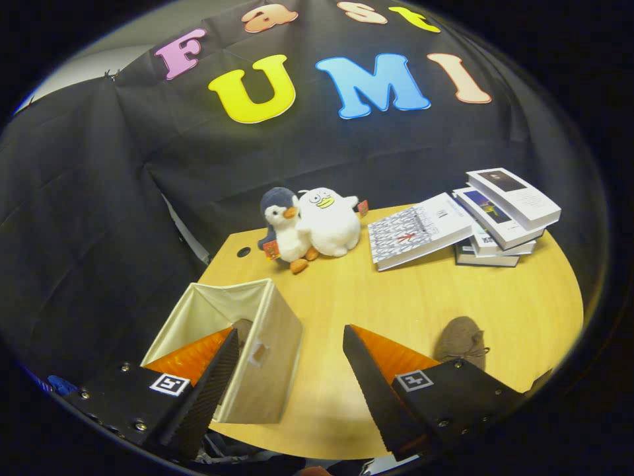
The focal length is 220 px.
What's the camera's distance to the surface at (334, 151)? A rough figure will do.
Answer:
Close to 74 cm.
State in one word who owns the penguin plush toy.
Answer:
Unknown
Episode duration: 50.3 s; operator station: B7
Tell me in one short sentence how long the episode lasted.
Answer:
The episode lasted 50.3 s.
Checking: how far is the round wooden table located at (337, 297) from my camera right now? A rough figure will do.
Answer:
47 cm or so.
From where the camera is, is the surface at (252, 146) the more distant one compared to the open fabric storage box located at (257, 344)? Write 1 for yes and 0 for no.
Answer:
1
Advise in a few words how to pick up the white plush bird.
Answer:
Squeeze its soft body gently.
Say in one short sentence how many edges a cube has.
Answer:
A cube has 12 edges.
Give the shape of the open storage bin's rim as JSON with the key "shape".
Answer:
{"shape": "rectangular"}
